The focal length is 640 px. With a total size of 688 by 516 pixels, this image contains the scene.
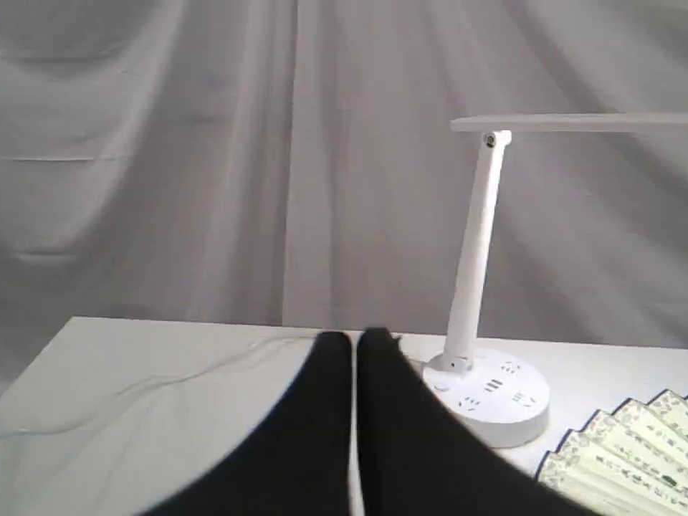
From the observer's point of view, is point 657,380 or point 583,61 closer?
point 657,380

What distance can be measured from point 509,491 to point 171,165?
1663mm

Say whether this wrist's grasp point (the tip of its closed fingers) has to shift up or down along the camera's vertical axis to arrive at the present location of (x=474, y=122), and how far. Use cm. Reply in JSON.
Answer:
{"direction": "up", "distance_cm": 16.1}

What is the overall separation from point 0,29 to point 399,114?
101.6cm

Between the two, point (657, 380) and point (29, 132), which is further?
point (29, 132)

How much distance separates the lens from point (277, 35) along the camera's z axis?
150.5 centimetres

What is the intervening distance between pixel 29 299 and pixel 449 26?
4.472 ft

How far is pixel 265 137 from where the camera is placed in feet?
5.229

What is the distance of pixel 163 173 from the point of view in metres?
1.653

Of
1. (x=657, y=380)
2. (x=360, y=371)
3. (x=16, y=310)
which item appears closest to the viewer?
(x=360, y=371)

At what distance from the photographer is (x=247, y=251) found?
1705 millimetres

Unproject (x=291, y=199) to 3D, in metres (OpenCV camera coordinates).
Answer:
(-0.135, -0.149, 1.642)

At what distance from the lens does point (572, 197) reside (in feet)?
5.382

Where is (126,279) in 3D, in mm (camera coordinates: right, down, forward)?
(-593, 57, 1774)

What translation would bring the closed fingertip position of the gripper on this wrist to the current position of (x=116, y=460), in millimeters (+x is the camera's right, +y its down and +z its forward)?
(-232, 182, 549)

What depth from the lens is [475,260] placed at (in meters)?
0.703

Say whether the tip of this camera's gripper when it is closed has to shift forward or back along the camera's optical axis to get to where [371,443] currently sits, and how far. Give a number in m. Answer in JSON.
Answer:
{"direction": "back", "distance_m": 0.025}

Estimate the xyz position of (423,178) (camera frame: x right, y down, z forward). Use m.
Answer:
(0.199, -0.197, 1.594)

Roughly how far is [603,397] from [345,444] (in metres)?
0.781

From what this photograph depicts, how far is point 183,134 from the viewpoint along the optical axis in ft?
5.303

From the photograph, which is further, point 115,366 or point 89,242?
point 89,242

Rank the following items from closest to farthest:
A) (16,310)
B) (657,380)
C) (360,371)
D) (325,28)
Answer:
1. (360,371)
2. (657,380)
3. (325,28)
4. (16,310)

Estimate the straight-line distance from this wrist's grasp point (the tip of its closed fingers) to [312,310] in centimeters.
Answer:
164.2

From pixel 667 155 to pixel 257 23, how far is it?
104.8 cm

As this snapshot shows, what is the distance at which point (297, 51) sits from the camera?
1512 mm

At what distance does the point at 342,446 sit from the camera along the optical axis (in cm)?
8.0

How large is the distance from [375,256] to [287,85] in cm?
48.9
